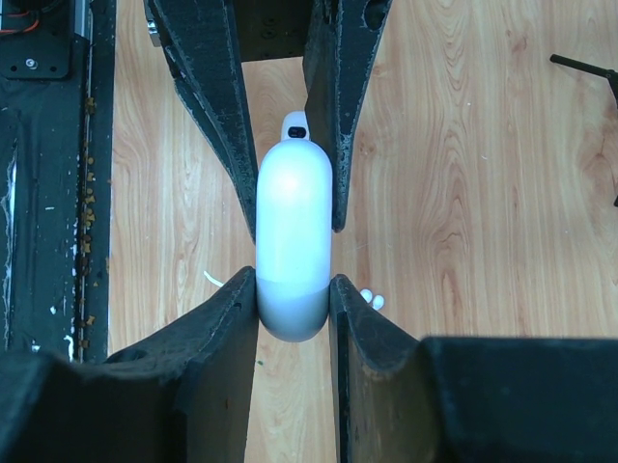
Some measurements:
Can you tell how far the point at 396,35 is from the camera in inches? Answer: approx. 18.7 inches
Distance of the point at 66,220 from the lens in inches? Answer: approx. 17.0 inches
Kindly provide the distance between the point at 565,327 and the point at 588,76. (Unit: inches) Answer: approx. 11.7 inches
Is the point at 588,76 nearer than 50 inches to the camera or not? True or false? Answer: true
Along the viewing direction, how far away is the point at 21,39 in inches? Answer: approx. 17.1 inches
